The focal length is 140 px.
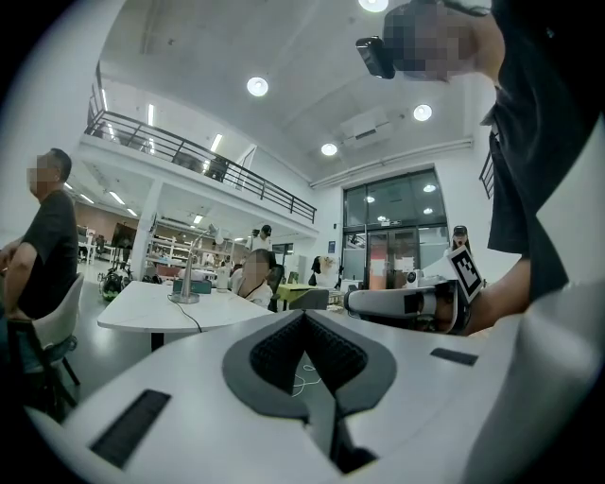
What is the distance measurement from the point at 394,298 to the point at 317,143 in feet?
17.883

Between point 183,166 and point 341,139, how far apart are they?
4.713 meters

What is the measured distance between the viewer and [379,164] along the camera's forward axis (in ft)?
13.106

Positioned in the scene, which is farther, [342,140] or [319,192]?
[319,192]

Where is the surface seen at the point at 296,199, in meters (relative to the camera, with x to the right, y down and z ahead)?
(-0.223, -1.537, 5.144)

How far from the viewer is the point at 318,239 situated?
17.854 ft

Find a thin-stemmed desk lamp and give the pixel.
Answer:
(186, 275)

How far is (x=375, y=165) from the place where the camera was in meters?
4.128

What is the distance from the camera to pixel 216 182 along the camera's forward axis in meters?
2.896

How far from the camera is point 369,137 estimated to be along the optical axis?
11.429 feet

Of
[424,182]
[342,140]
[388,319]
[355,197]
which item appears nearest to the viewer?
[388,319]

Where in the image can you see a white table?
(141, 312)

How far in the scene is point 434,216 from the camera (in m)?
3.164

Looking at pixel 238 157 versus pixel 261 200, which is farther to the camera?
pixel 238 157

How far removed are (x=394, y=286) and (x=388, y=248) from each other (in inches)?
46.23

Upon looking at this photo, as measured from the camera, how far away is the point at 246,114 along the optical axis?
10.574ft

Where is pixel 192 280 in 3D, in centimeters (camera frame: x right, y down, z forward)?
(-69.6, 24.8, 75.5)

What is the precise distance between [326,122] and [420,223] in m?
4.100

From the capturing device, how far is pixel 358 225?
15.487ft
